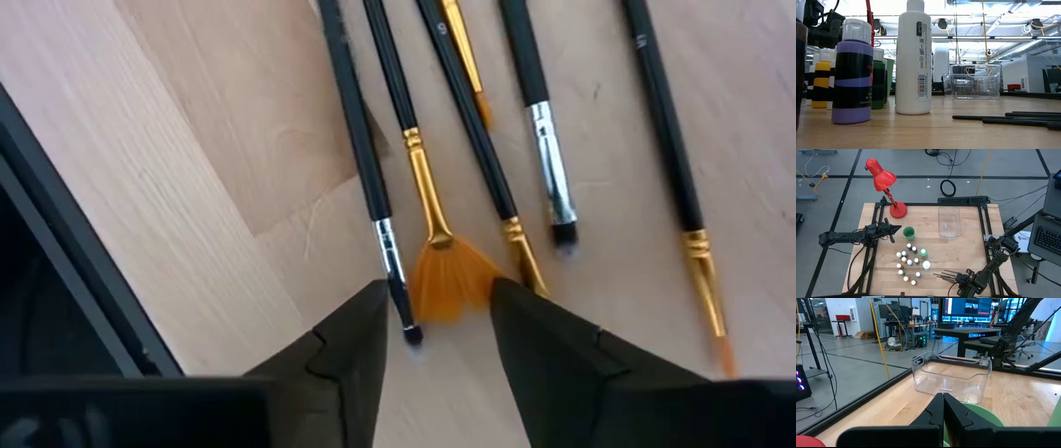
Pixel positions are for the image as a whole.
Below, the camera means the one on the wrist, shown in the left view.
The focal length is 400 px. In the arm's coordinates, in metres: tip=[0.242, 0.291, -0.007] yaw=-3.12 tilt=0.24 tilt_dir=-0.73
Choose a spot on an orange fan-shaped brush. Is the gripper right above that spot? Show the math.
Orange fan-shaped brush: at (443, 269)
Going straight down, the gripper lands at: (438, 294)
Offset right in the image ≈ 0.001 m
Offset up in the image ≈ 0.008 m
Image right, in the arm's axes = (cos(yaw), sin(yaw)) = (cos(-3.12), sin(-3.12)) = (-1.000, -0.022)
Image up, in the arm's axes = (-sin(yaw), cos(yaw)) = (0.022, -1.000)
Move = offset right · image right + offset up · image up = 0.001 · (-1.000, -0.022) + 0.008 · (0.022, -1.000) = (-0.001, -0.008) m
Target = tip + move = (0.242, 0.291) + (-0.001, -0.008) = (0.241, 0.283) m
Distance to move = √((-0.001)² + (-0.008)²) = 0.008 m
Lined up (within 0.02 m)? 0.008 < 0.02, so yes
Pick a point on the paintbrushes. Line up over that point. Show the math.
Paintbrushes: at (477, 138)
Going straight down, the gripper lands at: (438, 294)
Offset right in the image ≈ 0.009 m
Offset up in the image ≈ 0.041 m
Image right, in the arm's axes = (cos(yaw), sin(yaw)) = (cos(-3.12), sin(-3.12)) = (-1.000, -0.022)
Image up, in the arm's axes = (-sin(yaw), cos(yaw)) = (0.022, -1.000)
Move = offset right · image right + offset up · image up = 0.009 · (-1.000, -0.022) + 0.041 · (0.022, -1.000) = (-0.008, -0.041) m
Target = tip + move = (0.242, 0.291) + (-0.008, -0.041) = (0.234, 0.250) m
Distance to move = √((-0.008)² + (-0.041)²) = 0.042 m
Lined up before moving (within 0.02 m)? 0.042 ≥ 0.02, so no
